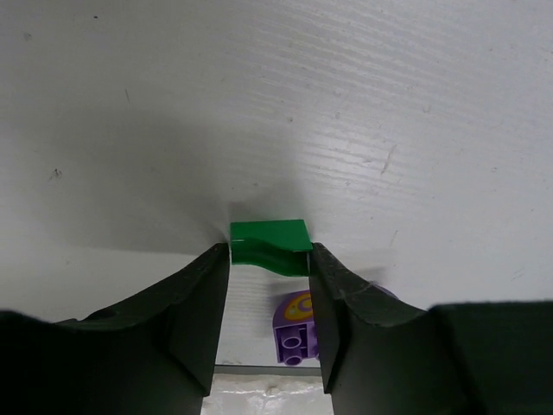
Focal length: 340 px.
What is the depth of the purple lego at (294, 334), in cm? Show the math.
True span ≈ 3.5 cm
Endpoints: (289, 294), (299, 363)
Span in pixels = √((299 - 289)² + (363 - 294)²) = 70 px
Depth = focal length · true span / span in pixels = 340 · 3.5 / 70 = 17.0 cm
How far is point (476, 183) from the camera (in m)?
0.147
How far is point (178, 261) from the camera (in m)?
0.150
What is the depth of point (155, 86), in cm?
10.7
